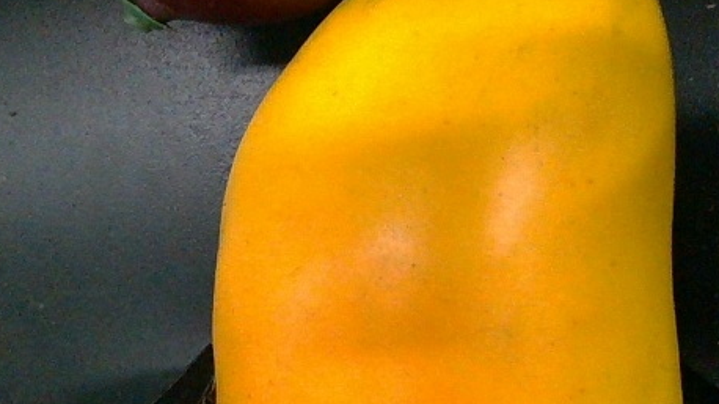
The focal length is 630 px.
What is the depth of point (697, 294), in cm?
10.8
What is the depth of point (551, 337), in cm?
6.3
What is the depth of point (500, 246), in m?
0.063
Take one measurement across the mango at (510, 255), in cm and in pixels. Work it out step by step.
Physical span ≈ 5.4 cm
Edges: (217, 265), (671, 251)
Span in the image = √((671 - 217)² + (265 - 251)²) = 454 px
